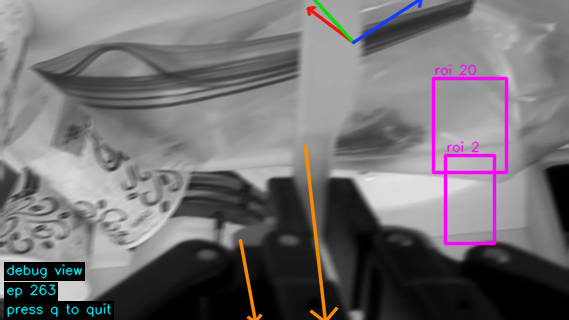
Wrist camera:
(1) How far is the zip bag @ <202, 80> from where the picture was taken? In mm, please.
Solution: 278 mm
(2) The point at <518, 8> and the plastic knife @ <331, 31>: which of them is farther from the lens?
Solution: the point at <518, 8>
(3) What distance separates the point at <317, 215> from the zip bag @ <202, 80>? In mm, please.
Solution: 131 mm
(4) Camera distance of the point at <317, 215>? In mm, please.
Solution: 169 mm
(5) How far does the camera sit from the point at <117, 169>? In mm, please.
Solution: 377 mm
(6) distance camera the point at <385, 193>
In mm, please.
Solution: 517 mm
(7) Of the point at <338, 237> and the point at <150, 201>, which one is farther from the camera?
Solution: the point at <150, 201>
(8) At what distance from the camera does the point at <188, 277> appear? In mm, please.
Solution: 109 mm
